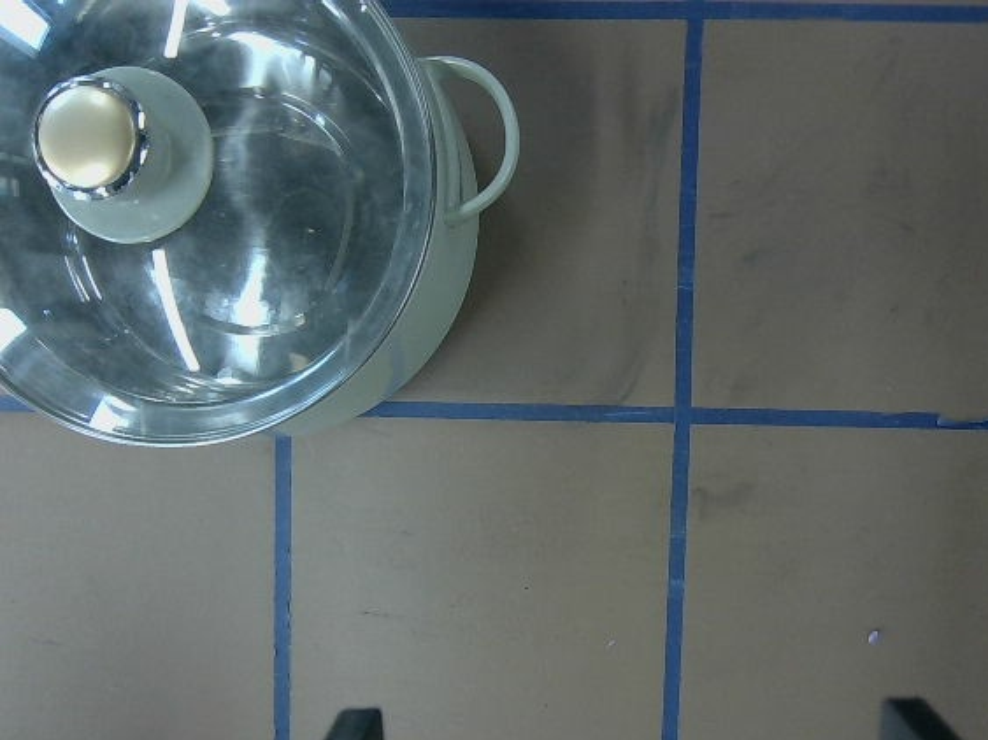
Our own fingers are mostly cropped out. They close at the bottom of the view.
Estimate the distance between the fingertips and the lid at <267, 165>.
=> 347 millimetres
